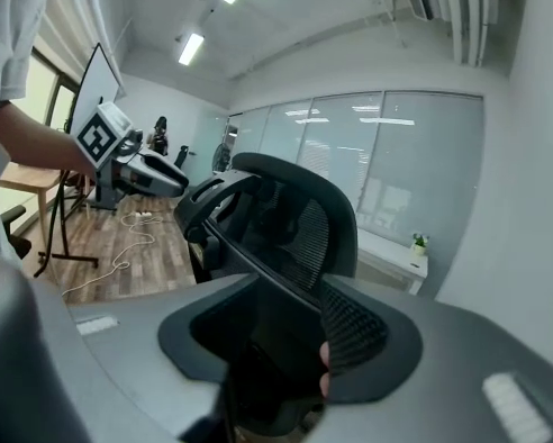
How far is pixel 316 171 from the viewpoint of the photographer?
2074 mm

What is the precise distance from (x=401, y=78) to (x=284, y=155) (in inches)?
73.33

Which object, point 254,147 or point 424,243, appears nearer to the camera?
point 424,243

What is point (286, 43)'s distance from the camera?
1843mm

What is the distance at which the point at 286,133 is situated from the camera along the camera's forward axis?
245.6 centimetres

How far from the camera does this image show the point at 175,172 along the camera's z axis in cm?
30.5

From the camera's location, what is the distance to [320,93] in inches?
75.33

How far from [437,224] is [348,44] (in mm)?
2552

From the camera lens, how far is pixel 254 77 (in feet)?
10.56

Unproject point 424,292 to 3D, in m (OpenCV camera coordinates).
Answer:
(1.301, 0.699, 1.202)

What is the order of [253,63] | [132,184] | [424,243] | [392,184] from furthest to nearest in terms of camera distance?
[253,63] > [392,184] > [424,243] > [132,184]

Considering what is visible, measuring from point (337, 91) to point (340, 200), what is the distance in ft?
7.66

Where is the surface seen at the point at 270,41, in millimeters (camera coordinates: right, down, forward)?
(-171, -3003, 1934)

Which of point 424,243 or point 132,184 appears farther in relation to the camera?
point 424,243

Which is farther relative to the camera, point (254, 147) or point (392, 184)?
point (254, 147)

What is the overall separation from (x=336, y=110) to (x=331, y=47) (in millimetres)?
1203

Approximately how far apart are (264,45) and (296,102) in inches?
53.59

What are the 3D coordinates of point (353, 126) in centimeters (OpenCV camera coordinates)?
(88.0, -107.2, 163.9)

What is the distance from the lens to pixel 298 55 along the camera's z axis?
2175 mm

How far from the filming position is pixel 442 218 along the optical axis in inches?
42.65

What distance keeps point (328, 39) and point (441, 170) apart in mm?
2578

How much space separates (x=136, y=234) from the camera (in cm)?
171.9

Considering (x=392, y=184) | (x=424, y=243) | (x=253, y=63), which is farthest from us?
(x=253, y=63)
